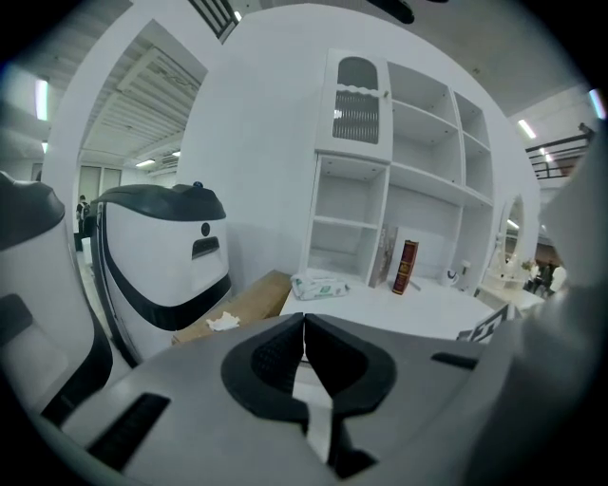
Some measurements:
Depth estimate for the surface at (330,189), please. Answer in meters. 0.75 m
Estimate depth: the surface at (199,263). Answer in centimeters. 49 cm
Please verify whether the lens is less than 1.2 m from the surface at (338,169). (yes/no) yes
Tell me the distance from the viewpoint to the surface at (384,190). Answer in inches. 19 in
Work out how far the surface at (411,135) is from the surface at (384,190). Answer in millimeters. 523 mm
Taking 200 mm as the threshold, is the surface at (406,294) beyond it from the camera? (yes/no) yes
